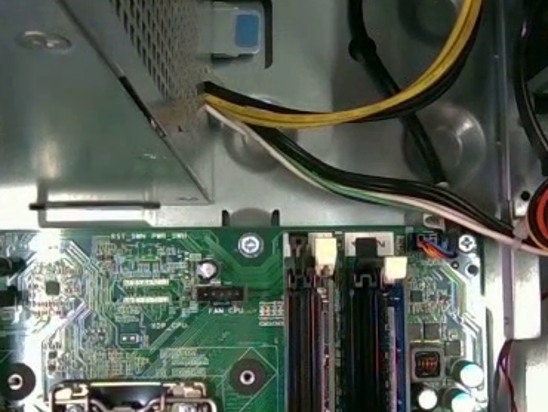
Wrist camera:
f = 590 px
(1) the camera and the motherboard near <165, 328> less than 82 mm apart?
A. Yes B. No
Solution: B
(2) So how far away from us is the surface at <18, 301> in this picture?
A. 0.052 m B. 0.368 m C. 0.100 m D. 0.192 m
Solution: D
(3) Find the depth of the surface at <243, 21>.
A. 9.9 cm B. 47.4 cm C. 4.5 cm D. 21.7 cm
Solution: D
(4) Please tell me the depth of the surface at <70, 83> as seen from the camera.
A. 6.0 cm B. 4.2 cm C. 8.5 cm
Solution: C
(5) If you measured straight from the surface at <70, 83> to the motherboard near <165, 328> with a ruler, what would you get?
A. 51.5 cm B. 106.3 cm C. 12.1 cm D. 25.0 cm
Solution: C
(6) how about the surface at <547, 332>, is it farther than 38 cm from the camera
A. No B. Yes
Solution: A
